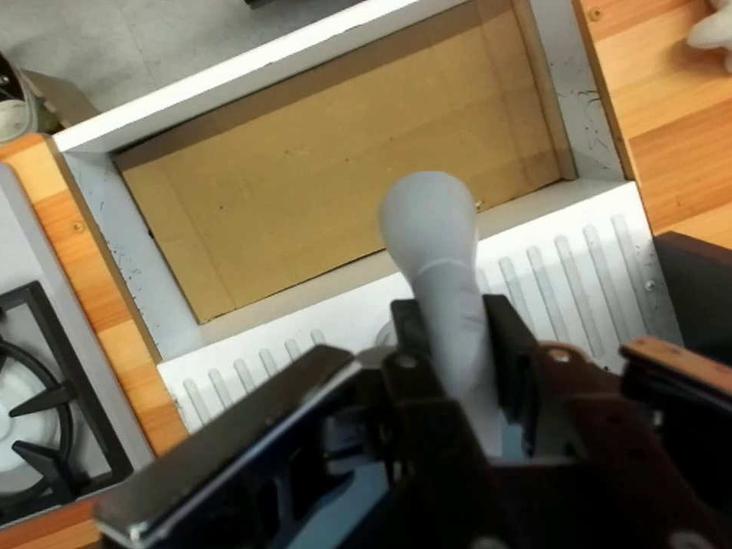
Q1. depth check: pixel (358, 249) beyond pixel (318, 403)?
A1. yes

Q2. In terms of depth, which comes first from the camera: pixel (325, 68) or pixel (653, 181)? Answer in a sentence.
A2. Of pixel (653, 181) and pixel (325, 68), the one nearer the lens is pixel (653, 181).

Q3. What depth does the camera see pixel (717, 131) at? Use centimetres. Roughly is fine. Answer in a sentence.
A3. From the look of it, pixel (717, 131) is 33 centimetres from the camera.

Q4. Depth reading at pixel (15, 217)? Use centimetres. Roughly is fine. Answer in a sentence.
A4. The distance between the lens and pixel (15, 217) is 33 centimetres.

Q5. distance camera pixel (75, 329)
Use centimetres. Roughly is fine. Answer in a sentence.
A5. The z-distance from the camera to pixel (75, 329) is 34 centimetres.

Q6. Calculate the distance from pixel (653, 181) to pixel (325, 68). Use centimetres. Roughly is fine. Tell me briefly.
A6. Straight-line distance, pixel (653, 181) to pixel (325, 68): 24 centimetres.

